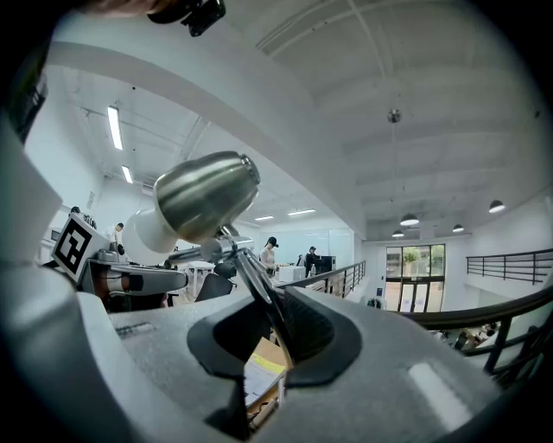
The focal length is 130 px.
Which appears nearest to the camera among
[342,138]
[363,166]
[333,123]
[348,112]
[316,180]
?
[316,180]

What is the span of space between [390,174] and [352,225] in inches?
80.53

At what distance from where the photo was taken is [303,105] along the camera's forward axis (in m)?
1.459

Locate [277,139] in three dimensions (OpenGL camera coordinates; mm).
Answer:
(1, 686, -988)

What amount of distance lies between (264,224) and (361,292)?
5299mm

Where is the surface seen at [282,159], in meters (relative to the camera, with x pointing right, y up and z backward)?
(0.042, 0.595, -1.183)

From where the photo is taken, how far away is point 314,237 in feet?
18.224

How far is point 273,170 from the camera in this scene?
12.583ft

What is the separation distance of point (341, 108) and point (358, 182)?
292.2 cm

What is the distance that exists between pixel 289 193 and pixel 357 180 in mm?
2639

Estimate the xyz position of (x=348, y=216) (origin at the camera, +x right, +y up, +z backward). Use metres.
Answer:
(1.633, 0.111, -2.784)

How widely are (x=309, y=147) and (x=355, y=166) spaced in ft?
8.678

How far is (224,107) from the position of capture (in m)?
0.658

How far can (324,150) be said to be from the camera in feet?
6.029

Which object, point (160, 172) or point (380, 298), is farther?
point (380, 298)

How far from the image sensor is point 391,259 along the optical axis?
5061 mm

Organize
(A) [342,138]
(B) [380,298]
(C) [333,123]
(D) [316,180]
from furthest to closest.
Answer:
(B) [380,298], (A) [342,138], (C) [333,123], (D) [316,180]

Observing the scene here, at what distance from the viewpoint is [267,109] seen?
913mm

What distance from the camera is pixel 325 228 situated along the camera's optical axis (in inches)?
212.47

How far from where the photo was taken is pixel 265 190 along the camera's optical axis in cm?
518.3

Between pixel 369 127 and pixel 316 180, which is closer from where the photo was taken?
pixel 316 180

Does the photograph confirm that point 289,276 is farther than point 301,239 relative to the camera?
No

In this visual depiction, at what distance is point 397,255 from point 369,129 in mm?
6013
